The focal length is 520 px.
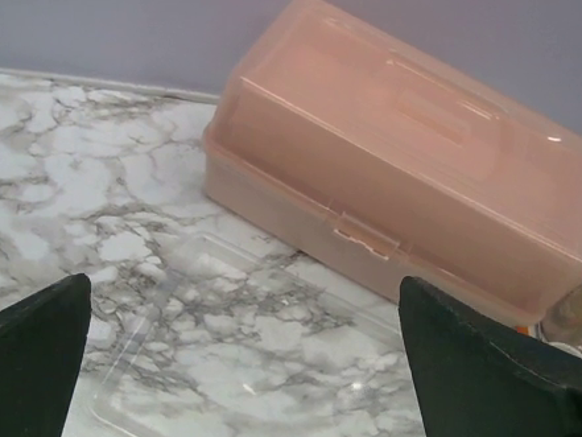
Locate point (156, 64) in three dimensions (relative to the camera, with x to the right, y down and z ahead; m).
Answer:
(-0.189, -0.216, 0.717)

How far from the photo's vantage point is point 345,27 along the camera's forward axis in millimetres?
581

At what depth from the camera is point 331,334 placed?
2.022ft

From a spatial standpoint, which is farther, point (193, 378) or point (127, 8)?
point (127, 8)

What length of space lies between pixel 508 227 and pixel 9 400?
479 mm

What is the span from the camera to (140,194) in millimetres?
646

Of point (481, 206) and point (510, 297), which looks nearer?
point (481, 206)

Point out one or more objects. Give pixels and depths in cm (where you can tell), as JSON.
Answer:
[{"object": "peach plastic box", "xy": [409, 170], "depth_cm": 50.0}, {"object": "clear plastic lid", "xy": [238, 388]}]

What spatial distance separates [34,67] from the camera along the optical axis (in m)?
0.706

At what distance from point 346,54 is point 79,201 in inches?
14.06

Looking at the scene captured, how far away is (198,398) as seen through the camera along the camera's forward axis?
1.758ft

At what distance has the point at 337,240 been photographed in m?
0.601

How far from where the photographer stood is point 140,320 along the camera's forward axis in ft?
1.842

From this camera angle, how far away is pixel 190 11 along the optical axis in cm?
65.2

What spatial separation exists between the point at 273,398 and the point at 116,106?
1.453 ft

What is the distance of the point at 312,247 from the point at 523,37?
1.361 ft

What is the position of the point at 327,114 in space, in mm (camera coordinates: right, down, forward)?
(36, -102, 508)

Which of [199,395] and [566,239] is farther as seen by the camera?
[199,395]
